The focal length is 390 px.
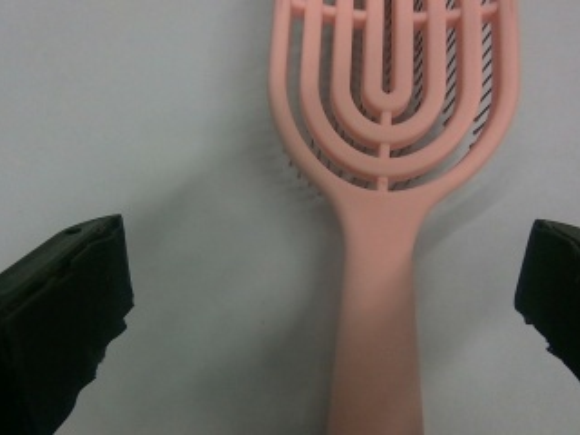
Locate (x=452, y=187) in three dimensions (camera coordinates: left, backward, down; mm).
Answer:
(-47, -115, -9)

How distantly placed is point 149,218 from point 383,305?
9.1cm

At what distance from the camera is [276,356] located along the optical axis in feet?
0.440

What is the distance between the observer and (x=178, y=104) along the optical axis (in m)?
0.157

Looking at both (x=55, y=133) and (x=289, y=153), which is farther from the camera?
(x=55, y=133)

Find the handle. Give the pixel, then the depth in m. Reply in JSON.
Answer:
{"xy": [377, 307], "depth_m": 0.110}

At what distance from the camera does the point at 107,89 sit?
0.161 meters

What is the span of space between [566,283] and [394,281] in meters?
0.044

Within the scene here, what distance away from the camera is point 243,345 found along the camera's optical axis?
0.445 ft

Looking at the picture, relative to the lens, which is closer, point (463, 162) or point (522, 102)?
point (463, 162)

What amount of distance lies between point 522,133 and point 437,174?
3.6cm

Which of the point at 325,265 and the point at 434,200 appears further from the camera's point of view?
the point at 325,265

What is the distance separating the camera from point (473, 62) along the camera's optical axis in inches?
4.50

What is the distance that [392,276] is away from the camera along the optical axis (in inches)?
4.45

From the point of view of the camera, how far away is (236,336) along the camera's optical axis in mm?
137

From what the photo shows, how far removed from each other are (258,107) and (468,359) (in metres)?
0.117

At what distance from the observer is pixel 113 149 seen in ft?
0.508

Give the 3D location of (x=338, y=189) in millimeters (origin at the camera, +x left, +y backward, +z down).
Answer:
(-14, -117, -8)
